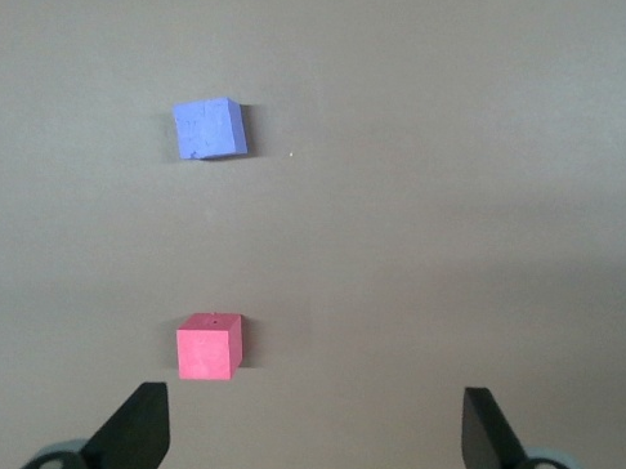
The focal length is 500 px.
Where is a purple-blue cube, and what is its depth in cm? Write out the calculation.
Pixel: (210, 124)
Endpoints: (206, 101), (213, 156)
Apparent span = √((213 − 206)² + (156 − 101)²) = 55 px
Actual span ≈ 5.9 cm
Distance = focal length × actual span / apparent span = 500 × 5.9 / 55 = 53.6 cm
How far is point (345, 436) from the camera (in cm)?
64.1
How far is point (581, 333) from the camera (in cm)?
61.3
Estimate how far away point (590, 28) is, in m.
0.57
